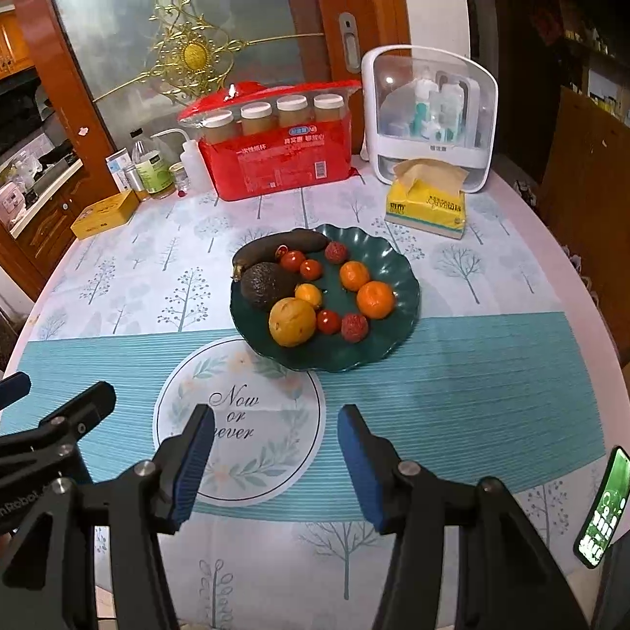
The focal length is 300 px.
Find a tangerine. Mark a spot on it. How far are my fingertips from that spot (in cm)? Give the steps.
Where the fingertips would meet: at (278, 414), depth: about 12.9 cm
Tangerine: at (375, 298), depth: about 32.5 cm
Forward = object depth - fingertip depth = 32.5 - 12.9 = 19.6 cm
Right of the fingertips: about 11.3 cm
Down from the fingertips: about -7.6 cm
Distance = sqrt(forward^2 + right^2 + down^2) = sqrt(19.6^2 + 11.3^2 + (-7.6)^2) = 23.9 cm
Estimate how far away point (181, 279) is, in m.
0.460
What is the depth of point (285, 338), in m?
0.321
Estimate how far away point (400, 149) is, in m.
0.428
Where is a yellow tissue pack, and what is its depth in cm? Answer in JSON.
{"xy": [426, 197], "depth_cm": 39.0}
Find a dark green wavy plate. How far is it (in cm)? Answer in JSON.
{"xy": [329, 353], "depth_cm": 32.9}
